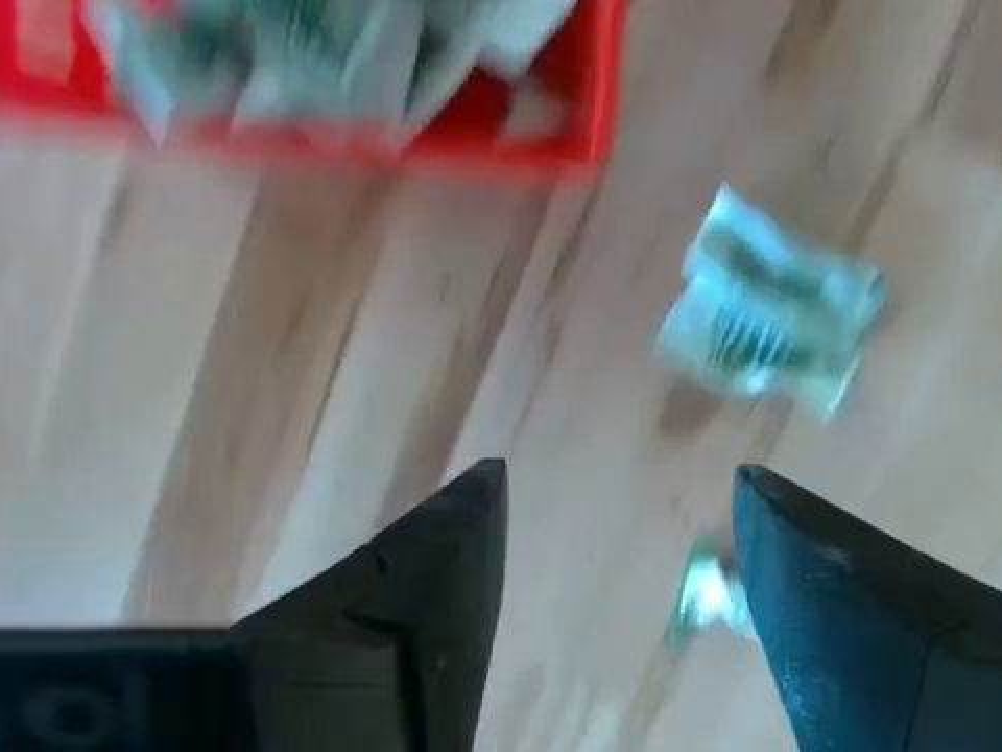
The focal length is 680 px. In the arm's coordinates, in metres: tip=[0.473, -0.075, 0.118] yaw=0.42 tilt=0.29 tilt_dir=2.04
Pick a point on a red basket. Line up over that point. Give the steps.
Red basket: at (36, 84)
Going straight down, the gripper lands at: (606, 423)
Gap right in the image ≈ -0.139 m
Gap up in the image ≈ 0.087 m
Image right, in the arm's axes = (cos(yaw), sin(yaw)) = (cos(0.42), sin(0.42)) = (0.913, 0.408)
Image up, in the arm's axes = (-sin(yaw), cos(yaw)) = (-0.408, 0.913)
Move = gap right × image right + gap up × image up = -0.139 × (0.913, 0.408) + 0.087 × (-0.408, 0.913) = (-0.162, 0.023) m
New position = tip + move = (0.473, -0.075) + (-0.162, 0.023) = (0.311, -0.052) m
Length of the move = √((-0.162)² + 0.023²) = 0.164 m
Already lined up (within 0.02 m)? 0.164 ≥ 0.02, so no
